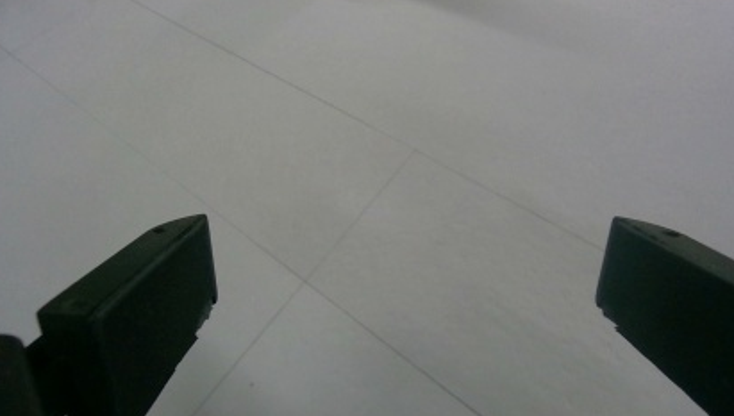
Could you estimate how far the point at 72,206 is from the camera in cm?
22.2

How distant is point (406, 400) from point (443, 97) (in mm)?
167

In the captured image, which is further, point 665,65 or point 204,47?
point 204,47

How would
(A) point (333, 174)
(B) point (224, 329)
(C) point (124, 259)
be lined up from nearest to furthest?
(C) point (124, 259)
(B) point (224, 329)
(A) point (333, 174)

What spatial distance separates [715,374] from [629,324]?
0.018m

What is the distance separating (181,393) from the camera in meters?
0.167

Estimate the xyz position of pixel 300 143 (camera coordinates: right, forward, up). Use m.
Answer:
(-0.039, 0.228, 0.038)

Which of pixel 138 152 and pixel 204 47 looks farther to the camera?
pixel 204 47

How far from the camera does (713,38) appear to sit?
23.7 centimetres

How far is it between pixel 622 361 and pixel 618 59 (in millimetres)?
180

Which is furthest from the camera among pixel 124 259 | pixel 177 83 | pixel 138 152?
pixel 177 83

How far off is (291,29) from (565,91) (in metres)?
0.188

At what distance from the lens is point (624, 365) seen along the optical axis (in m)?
0.155

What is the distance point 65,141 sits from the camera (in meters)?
0.248

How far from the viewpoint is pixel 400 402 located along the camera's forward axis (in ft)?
0.515

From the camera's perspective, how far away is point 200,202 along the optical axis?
0.704ft

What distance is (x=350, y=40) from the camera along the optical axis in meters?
0.267

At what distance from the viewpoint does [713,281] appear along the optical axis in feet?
0.218

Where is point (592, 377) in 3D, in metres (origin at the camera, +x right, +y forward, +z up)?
(0.091, 0.154, -0.068)

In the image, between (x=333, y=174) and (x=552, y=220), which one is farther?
(x=333, y=174)

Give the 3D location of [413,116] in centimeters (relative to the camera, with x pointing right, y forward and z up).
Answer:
(2.7, 22.9, 5.4)

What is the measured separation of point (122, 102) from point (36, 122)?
0.058 meters

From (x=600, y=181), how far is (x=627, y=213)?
0.067 feet
